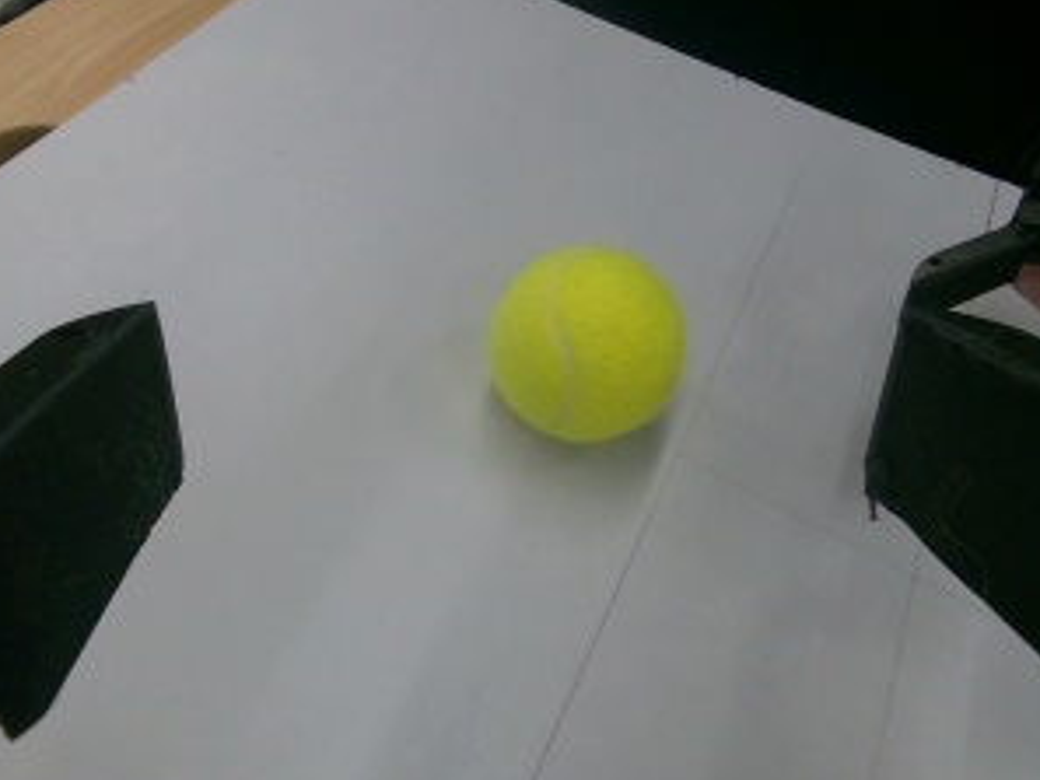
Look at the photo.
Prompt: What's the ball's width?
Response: Something like 0.063 m.

